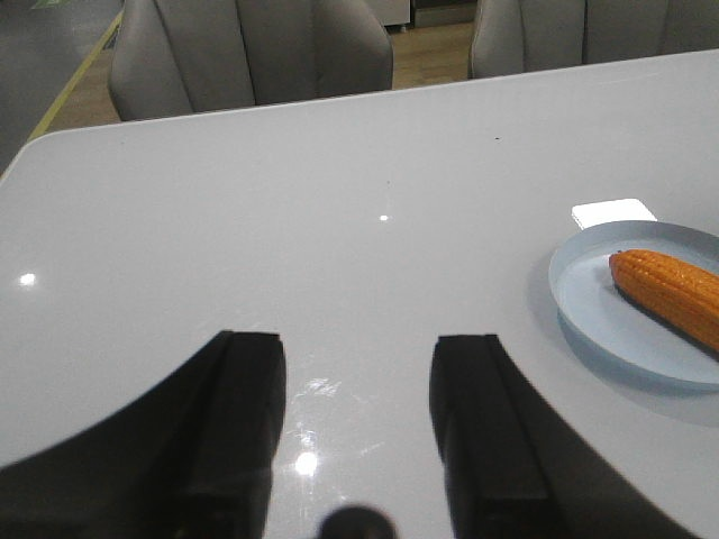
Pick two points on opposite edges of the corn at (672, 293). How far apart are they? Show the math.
Physical span: about 4.9 cm
Edges: (657, 318), (691, 265)
Apparent span = sqrt((691 - 657)^2 + (318 - 265)^2) = 63 px
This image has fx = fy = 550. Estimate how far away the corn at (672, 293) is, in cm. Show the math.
Distance = focal length * physical span / apparent span = 550 * 4.9 / 63 = 42.8 cm
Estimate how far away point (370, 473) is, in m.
0.362
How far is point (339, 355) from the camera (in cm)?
44.0
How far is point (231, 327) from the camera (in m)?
0.475
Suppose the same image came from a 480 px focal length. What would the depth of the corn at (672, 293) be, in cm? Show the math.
Distance = focal length * physical span / apparent span = 480 * 4.9 / 63 = 37.3 cm
